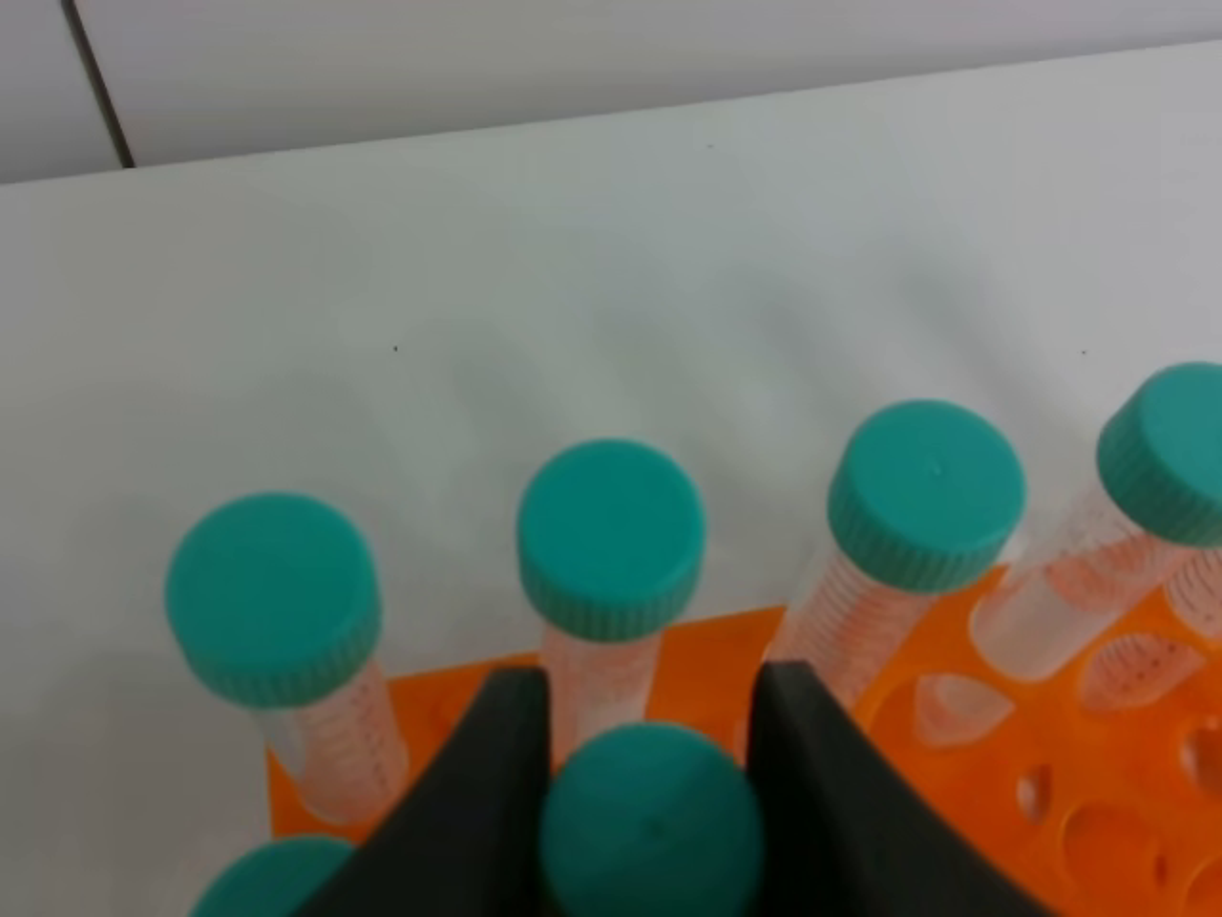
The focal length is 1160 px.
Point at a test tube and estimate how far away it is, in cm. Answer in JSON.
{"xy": [650, 828], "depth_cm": 9.9}
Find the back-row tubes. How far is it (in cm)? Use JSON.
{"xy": [611, 541], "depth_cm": 11.7}
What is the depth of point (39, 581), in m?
0.234
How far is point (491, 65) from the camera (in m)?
0.307
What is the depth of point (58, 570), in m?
0.235
